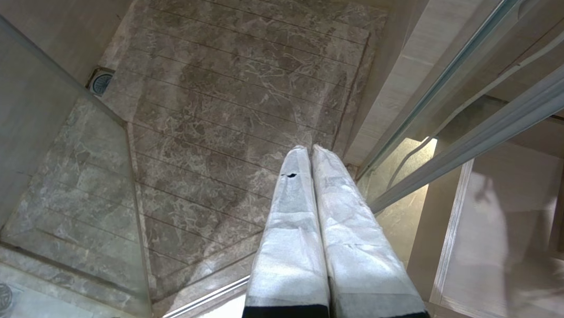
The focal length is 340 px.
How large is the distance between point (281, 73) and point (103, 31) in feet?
1.81

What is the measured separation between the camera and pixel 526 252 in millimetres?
684

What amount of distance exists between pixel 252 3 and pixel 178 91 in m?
0.38

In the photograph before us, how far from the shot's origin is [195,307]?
834mm

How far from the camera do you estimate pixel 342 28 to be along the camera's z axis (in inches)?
43.33

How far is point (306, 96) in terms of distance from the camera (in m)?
1.03

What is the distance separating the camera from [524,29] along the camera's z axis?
0.45m

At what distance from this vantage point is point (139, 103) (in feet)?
3.31

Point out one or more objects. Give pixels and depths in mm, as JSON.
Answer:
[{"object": "shower floor", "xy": [236, 111], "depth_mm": 1007}]

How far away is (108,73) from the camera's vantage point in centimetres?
104.1

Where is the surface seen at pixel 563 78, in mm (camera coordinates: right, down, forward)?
(147, -42, 183)

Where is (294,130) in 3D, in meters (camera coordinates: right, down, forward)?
(0.034, -0.080, 0.995)

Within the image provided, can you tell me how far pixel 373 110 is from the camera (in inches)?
26.12

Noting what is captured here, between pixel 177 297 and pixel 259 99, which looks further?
pixel 259 99

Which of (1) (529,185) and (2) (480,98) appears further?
(1) (529,185)

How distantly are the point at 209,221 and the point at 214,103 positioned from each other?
0.34 metres

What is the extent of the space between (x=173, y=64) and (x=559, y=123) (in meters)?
0.95
